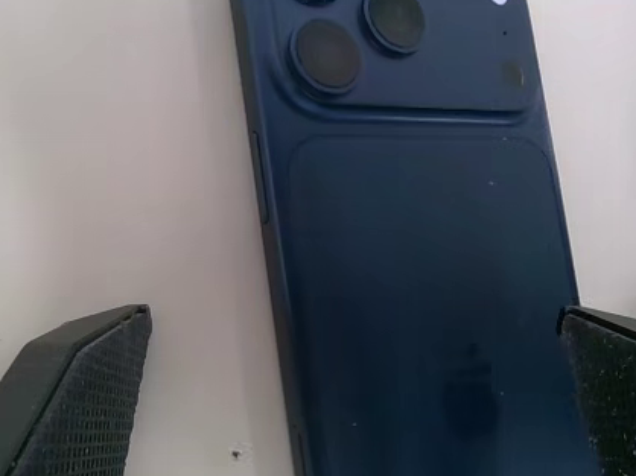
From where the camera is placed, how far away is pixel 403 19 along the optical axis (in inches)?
4.87

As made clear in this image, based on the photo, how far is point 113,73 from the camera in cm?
10.6

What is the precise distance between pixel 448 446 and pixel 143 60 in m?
0.090

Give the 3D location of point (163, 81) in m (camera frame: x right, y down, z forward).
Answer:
(-0.028, -0.028, 0.110)

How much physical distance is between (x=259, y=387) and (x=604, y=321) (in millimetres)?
57

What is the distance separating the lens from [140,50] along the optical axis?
109mm

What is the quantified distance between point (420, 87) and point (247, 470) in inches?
3.20

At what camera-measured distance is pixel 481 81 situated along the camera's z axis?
133 mm

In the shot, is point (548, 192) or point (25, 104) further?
point (548, 192)

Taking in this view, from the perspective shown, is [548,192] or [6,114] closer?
[6,114]

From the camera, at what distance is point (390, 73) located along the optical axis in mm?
121

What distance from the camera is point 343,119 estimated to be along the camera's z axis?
114 mm

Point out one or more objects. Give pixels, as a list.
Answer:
- slim dark navy-blue phone (431, 303)

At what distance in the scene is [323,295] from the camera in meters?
0.105

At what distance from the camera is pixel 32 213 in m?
0.096

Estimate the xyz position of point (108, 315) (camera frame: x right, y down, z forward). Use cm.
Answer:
(-3.0, 1.1, 8.5)

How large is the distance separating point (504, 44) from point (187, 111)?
7.4 centimetres
